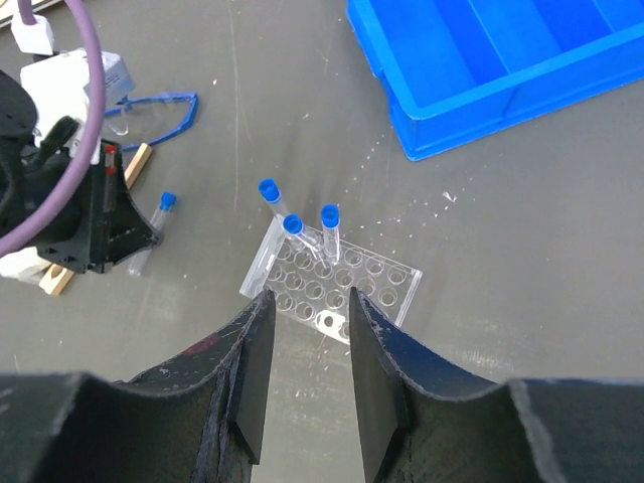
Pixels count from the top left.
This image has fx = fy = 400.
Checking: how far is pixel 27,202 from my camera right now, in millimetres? 236 mm
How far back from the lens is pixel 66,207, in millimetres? 260 mm
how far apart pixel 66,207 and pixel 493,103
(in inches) 12 in
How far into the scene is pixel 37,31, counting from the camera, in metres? 0.25 m
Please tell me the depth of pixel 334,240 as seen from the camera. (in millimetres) 320 mm
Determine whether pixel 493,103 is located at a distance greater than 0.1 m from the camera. yes
